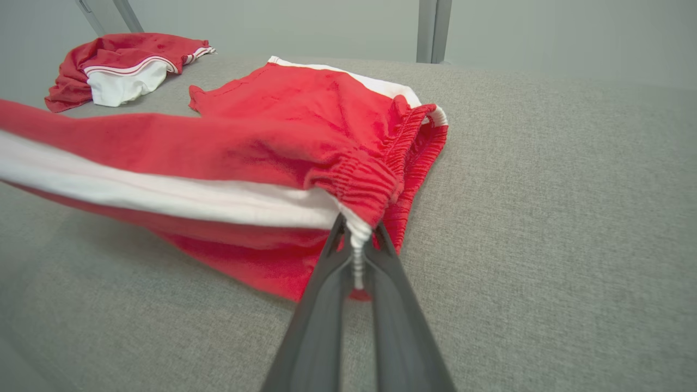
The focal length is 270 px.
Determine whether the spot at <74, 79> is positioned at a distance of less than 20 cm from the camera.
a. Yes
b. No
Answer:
b. No
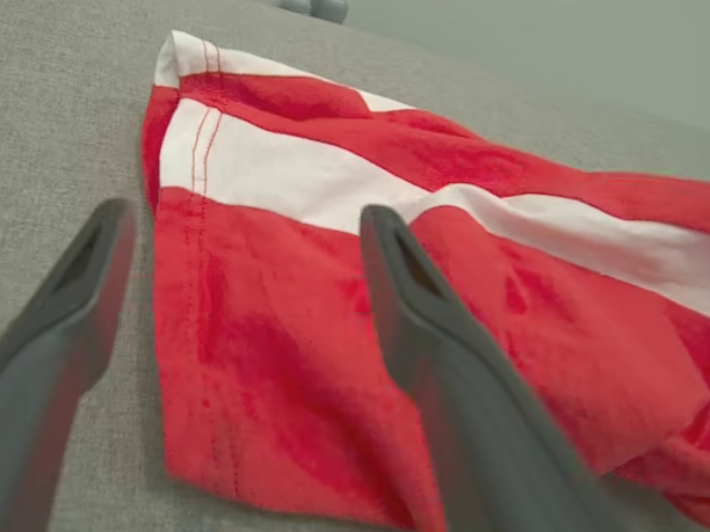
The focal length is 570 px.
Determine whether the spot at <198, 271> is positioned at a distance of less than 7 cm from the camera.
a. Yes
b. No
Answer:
b. No
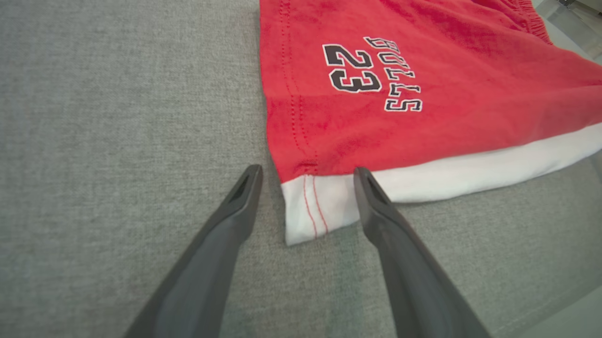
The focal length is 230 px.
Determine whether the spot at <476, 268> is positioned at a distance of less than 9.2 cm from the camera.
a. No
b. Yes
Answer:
a. No
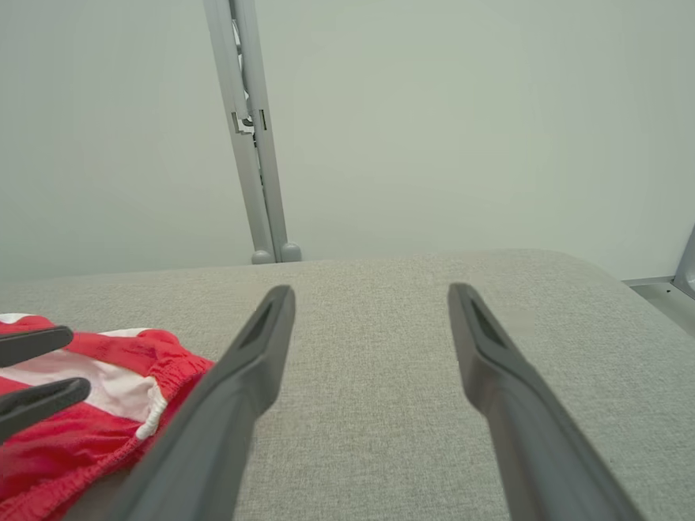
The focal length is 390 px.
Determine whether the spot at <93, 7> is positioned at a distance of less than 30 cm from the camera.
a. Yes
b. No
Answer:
b. No
